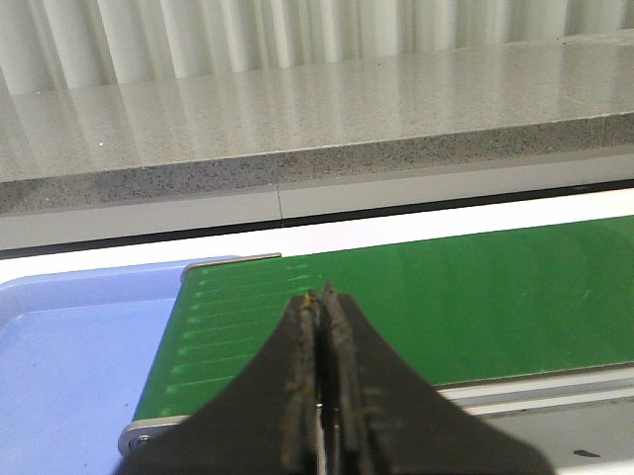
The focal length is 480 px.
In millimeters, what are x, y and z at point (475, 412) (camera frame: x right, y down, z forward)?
(82, 102, 254)

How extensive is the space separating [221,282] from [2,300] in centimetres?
24.2

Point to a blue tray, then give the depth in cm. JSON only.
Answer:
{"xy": [69, 367], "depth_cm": 39.1}

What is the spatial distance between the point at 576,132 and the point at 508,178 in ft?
0.282

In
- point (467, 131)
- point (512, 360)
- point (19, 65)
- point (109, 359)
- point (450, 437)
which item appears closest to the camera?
point (450, 437)

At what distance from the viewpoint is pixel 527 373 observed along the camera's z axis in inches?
9.97

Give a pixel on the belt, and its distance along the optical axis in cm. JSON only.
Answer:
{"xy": [446, 298], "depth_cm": 31.6}

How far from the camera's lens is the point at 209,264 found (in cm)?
38.3

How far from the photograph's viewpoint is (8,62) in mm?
1009

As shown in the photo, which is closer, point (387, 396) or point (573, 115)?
point (387, 396)

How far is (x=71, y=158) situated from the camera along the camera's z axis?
1.945ft

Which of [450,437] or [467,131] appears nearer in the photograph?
[450,437]

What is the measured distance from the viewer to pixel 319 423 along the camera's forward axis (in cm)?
8.7

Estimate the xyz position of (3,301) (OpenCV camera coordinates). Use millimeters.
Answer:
(-292, 80, 455)

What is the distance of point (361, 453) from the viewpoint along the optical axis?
6.7 cm

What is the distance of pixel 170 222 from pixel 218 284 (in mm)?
248

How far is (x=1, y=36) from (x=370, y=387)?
1181mm

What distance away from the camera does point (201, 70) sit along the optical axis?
1037 millimetres

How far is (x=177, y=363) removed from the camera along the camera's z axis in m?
0.290
